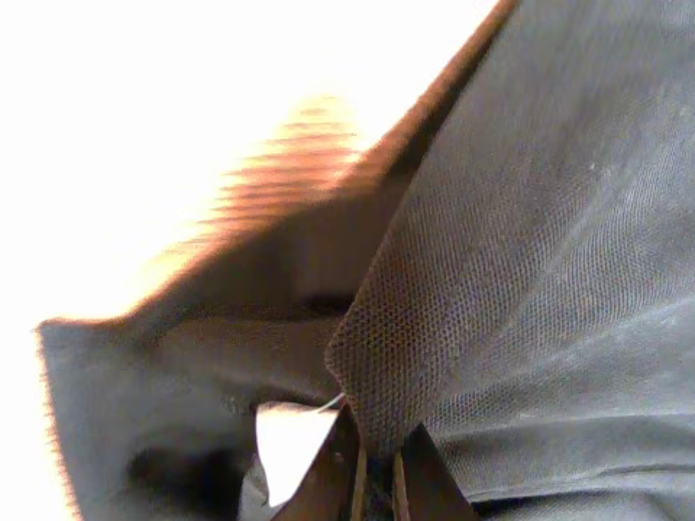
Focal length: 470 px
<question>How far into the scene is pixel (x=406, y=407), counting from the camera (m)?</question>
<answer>About 0.091 metres</answer>
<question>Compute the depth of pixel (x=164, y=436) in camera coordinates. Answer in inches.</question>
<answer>About 7.7 inches</answer>
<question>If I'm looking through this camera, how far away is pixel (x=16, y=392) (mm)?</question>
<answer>About 197 millimetres</answer>
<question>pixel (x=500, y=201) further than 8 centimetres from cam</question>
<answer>Yes</answer>
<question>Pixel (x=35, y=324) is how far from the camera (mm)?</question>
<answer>About 190 millimetres</answer>
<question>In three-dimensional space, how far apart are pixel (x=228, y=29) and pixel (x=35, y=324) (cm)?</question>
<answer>About 13.3 centimetres</answer>
